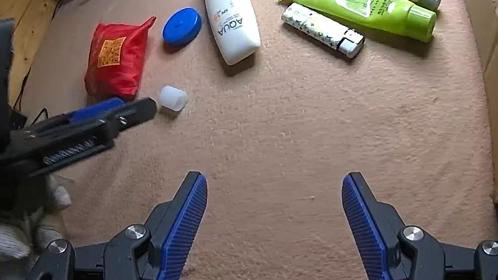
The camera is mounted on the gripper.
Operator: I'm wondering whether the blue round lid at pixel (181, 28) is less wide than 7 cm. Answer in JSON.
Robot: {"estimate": true}
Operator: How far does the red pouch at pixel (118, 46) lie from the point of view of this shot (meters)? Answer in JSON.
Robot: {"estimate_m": 0.285}
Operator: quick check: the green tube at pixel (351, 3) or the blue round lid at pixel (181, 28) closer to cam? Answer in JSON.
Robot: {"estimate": "green tube"}
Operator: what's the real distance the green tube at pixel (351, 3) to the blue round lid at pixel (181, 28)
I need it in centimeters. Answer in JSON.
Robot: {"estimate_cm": 18.9}
